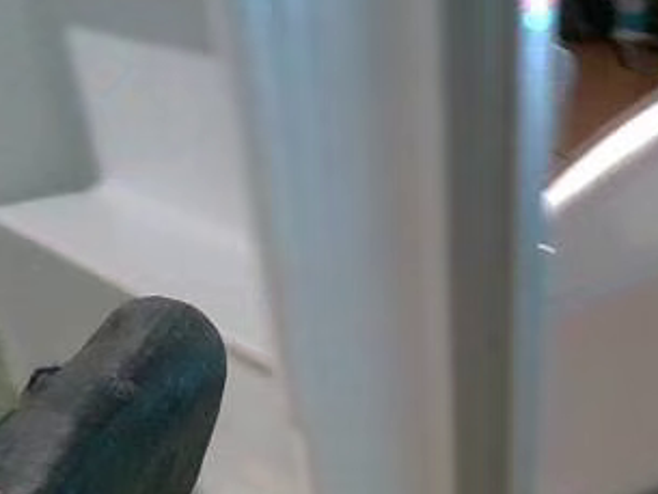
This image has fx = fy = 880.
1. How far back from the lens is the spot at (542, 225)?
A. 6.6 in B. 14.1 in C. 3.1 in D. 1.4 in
B.
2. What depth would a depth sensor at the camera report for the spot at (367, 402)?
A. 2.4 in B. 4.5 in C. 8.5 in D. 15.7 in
D.
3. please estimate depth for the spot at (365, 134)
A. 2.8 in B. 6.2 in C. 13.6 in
C.
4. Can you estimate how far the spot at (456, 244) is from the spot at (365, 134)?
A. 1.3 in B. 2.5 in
B.
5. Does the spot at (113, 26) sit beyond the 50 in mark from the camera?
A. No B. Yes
A.
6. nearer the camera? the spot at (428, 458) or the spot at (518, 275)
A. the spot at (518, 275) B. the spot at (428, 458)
A.
